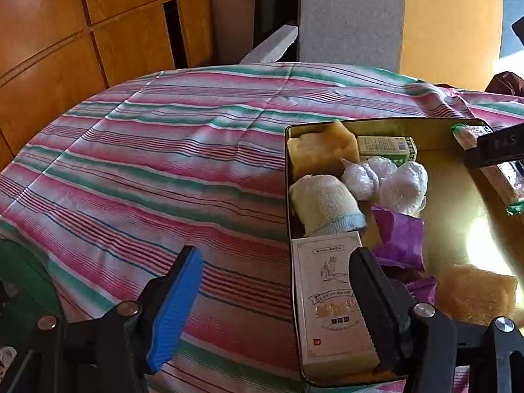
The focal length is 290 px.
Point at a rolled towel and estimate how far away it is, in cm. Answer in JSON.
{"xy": [322, 205], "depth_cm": 25.1}
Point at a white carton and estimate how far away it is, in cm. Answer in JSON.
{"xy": [331, 302], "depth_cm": 16.9}
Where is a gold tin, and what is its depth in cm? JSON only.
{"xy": [509, 236], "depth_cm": 23.9}
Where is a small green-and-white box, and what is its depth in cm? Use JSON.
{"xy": [386, 148], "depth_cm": 32.1}
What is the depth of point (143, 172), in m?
0.373
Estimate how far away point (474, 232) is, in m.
0.255
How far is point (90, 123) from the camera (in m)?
0.511
